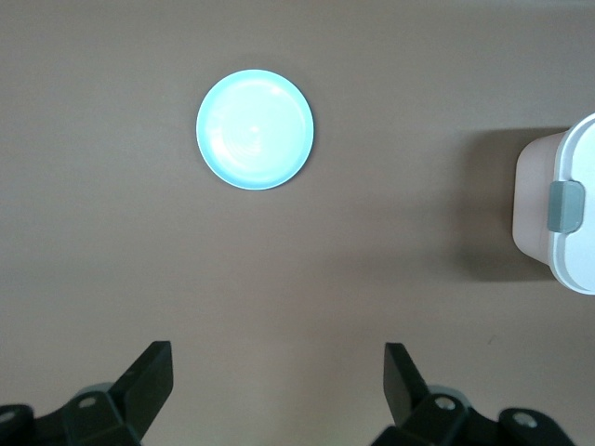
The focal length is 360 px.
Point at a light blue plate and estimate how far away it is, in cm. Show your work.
Pixel: (255, 123)
Endpoints: (254, 70), (254, 189)
Apparent span = 189 - 70 = 119 px
True span ≈ 18.5 cm
Depth = focal length · true span / apparent span = 360 · 18.5 / 119 = 56.0 cm
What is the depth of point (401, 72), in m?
0.573
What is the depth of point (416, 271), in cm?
62.1
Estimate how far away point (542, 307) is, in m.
0.629
